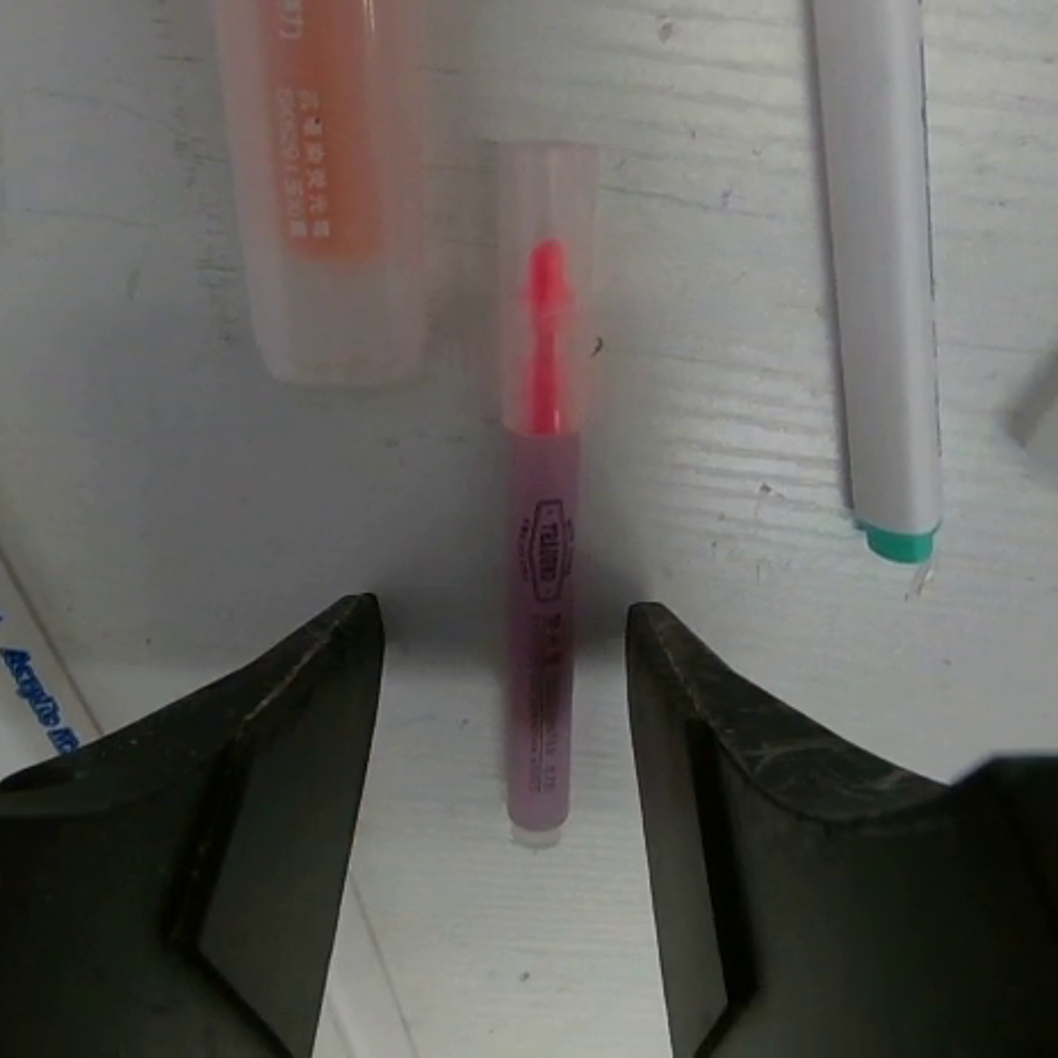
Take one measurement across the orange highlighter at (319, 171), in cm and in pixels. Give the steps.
Actual size: about 2.3 cm
Edge pixels: (233, 177), (419, 166)
Size in pixels = sqrt((419 - 233)^2 + (177 - 166)^2) = 186 px
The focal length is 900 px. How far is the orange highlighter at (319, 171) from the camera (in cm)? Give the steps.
Depth = focal length * actual size / size in pixels = 900 * 2.3 / 186 = 11.1 cm
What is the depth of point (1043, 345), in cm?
13.3
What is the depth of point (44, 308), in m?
0.128
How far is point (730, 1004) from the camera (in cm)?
7.5
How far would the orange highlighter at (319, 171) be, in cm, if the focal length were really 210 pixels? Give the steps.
Depth = focal length * actual size / size in pixels = 210 * 2.3 / 186 = 2.6 cm
